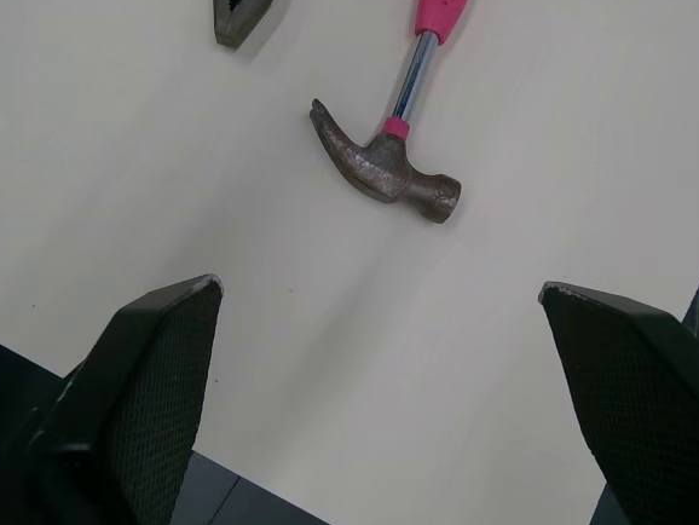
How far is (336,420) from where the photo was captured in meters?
0.199

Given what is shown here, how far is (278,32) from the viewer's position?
0.673 ft

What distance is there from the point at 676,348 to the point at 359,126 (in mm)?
165

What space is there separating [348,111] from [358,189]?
0.115 feet

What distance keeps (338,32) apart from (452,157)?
0.076 metres

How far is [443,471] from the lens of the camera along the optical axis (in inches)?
8.07

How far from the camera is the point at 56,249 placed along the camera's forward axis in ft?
0.608

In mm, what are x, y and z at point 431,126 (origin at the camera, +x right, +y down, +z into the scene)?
(37, -61, 213)

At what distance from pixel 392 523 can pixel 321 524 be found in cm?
3.0

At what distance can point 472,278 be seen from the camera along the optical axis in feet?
0.694

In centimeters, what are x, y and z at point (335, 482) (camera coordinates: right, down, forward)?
(-0.6, 9.2, 19.8)

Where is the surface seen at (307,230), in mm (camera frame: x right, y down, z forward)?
(-18, -13, 202)

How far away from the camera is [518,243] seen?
8.48 inches

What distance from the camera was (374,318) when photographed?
8.04 inches

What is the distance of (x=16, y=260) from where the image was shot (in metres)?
0.183

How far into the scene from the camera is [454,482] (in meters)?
0.205

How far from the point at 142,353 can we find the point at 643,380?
72 millimetres

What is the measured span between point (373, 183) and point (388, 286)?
0.045 metres
